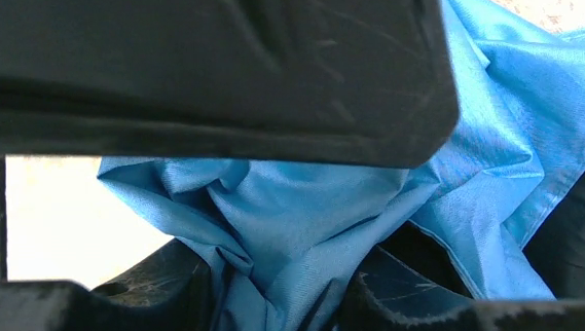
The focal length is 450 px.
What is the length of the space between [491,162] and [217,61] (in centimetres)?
8.7

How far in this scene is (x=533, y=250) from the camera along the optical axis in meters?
0.129

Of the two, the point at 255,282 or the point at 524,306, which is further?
the point at 255,282

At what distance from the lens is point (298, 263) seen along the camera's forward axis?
88 millimetres

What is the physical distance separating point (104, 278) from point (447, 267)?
173 mm

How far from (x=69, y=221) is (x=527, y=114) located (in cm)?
20.7

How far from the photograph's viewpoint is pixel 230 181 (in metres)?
0.092

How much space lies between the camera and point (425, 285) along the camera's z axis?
0.081 metres

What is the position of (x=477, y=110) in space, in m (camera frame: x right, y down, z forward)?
(0.043, -0.013, 0.104)

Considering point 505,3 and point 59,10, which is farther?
point 505,3

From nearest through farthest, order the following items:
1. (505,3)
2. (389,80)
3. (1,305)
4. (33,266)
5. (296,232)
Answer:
(1,305) < (389,80) < (296,232) < (505,3) < (33,266)

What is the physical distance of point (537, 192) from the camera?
4.41 inches

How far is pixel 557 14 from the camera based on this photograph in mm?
114

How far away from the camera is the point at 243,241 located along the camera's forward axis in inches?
3.65

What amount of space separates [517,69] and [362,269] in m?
0.062

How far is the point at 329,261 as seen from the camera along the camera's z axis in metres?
0.087

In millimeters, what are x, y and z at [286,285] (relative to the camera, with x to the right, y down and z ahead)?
(-1, 23, 87)
